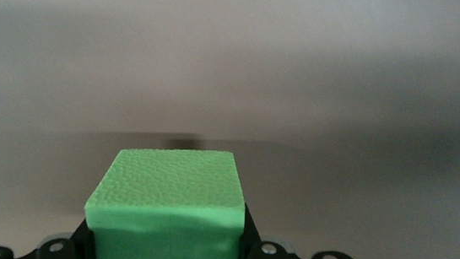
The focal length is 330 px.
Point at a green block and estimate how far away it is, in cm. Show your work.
Position in the image: (165, 213)
Endpoints: (89, 225), (243, 225)
Size in the image = 243 - 89 = 154 px
Real size: about 5.9 cm
Distance from the camera = focal length * real size / size in the image = 330 * 5.9 / 154 = 12.6 cm
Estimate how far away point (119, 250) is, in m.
0.125
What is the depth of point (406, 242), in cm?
24.3
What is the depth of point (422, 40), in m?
0.197
